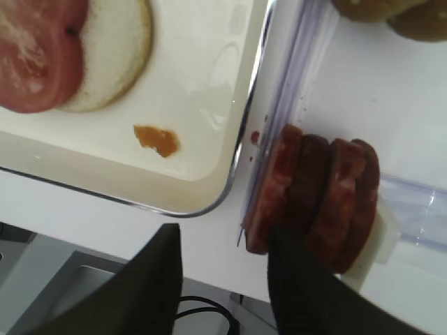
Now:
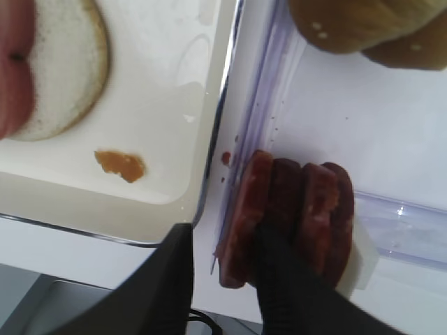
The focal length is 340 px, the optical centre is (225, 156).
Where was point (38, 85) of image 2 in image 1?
[88, 59]
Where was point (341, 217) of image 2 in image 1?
[366, 186]
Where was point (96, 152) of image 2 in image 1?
[135, 126]
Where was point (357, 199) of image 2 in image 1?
[383, 182]
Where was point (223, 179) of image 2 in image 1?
[251, 158]
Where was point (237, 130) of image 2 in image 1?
[266, 110]
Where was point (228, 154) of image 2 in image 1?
[257, 133]
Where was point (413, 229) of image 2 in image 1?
[439, 215]
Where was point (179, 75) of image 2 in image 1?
[215, 54]
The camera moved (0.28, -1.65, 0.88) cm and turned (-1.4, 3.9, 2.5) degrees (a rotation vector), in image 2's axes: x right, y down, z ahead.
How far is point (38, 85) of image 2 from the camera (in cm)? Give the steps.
Match in image 1: (88, 59)
Lens distortion: small
Without the rotation = (88, 59) rotated by (1.4, -3.9, -2.5) degrees = (55, 54)
Parallax in y = 54 − 85 = -31 px
Pixels from centre = 54 − 156 = -102 px
Depth = (focal length × move down − pixels from centre × move ahead) / parallax = (340 × (-1.65) − (-102) × 0.88) / (-31) = (-561 − (-89.76)) / (-31) = -471.24 / (-31) = 15.2 cm
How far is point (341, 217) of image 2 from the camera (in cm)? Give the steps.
Match in image 1: (366, 186)
Lens distortion: small
Without the rotation = (366, 186) rotated by (1.4, -3.9, -2.5) degrees = (340, 171)
Parallax in y = 171 − 217 = -46 px
Pixels from centre = 171 − 156 = 15 px
Depth = (focal length × move down − pixels from centre × move ahead) / parallax = (340 × (-1.65) − 15 × 0.88) / (-46) = (-561 − 13.2) / (-46) = -574.2 / (-46) = 12.5 cm
